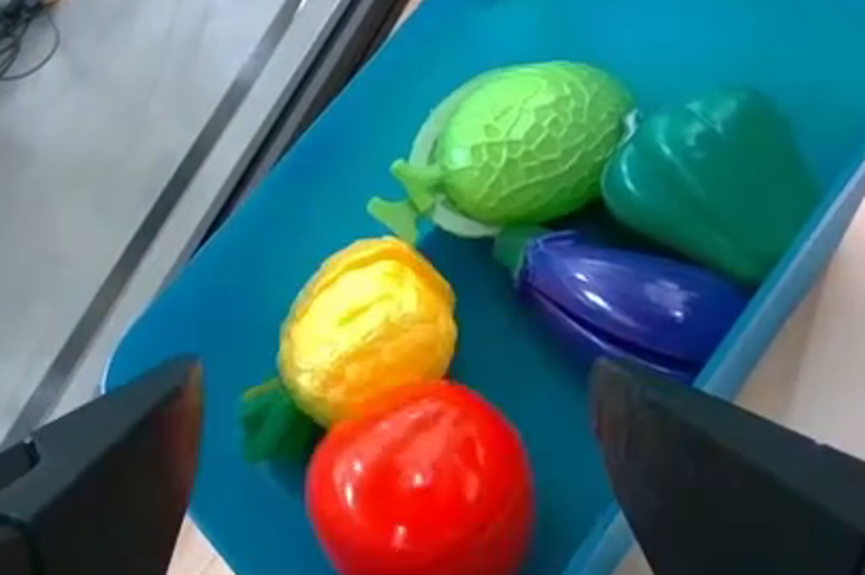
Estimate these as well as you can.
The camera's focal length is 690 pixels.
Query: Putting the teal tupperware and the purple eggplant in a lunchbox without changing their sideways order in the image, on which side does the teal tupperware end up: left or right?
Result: Right
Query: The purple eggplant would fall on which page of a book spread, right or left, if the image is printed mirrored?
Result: Left
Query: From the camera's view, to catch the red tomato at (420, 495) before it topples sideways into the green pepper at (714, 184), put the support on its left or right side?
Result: Right
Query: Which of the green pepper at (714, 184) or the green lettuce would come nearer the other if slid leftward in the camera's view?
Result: The green pepper
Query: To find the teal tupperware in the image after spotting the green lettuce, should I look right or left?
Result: Right
